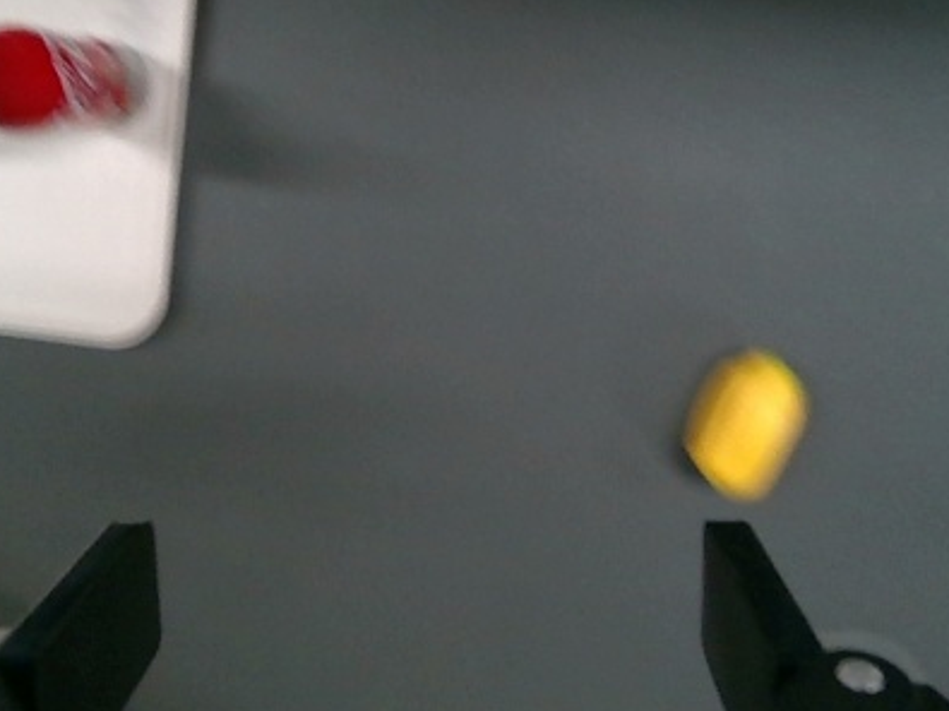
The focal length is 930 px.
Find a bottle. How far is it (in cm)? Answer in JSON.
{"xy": [20, 78], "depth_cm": 42.0}
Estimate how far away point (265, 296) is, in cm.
54.8
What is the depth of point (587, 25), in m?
0.536
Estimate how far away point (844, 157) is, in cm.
54.8
